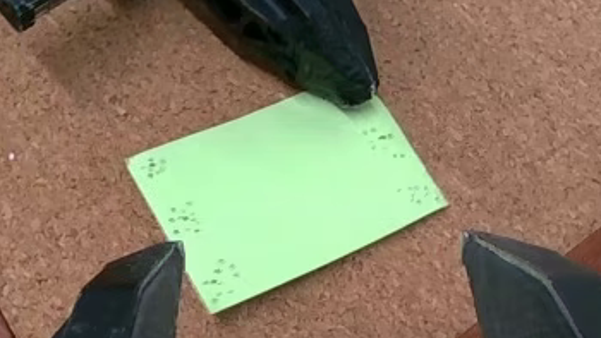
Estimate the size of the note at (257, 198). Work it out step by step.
Real size ≈ 7.5 cm
Edge pixels: (169, 238), (404, 134)
Size in pixels = √((404 - 169)² + (238 - 134)²) = 257 px
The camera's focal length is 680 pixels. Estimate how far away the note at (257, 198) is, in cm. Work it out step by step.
Depth = focal length · real size / size in pixels = 680 · 7.5 / 257 = 19.8 cm
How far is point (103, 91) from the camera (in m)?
0.20
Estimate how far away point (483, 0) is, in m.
0.22
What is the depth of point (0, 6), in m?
0.18
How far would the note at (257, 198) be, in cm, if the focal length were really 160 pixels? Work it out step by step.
Depth = focal length · real size / size in pixels = 160 · 7.5 / 257 = 4.7 cm
